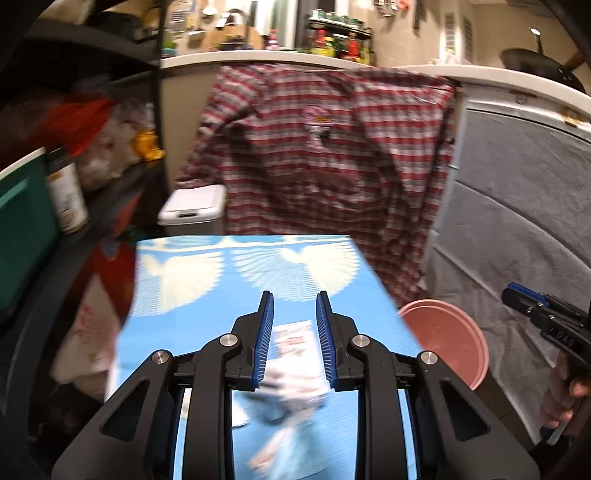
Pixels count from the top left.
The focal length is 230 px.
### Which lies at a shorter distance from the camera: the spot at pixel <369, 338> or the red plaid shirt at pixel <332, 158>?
The spot at pixel <369, 338>

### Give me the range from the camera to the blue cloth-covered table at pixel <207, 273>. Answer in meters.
About 0.414 m

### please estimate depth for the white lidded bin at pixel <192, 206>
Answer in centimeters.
About 61.9 cm

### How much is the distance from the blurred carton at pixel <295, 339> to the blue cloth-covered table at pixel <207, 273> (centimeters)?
About 22.7 cm

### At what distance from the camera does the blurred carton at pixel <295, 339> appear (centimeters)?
About 28.0 cm

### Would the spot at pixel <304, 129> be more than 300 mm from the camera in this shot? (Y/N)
Y

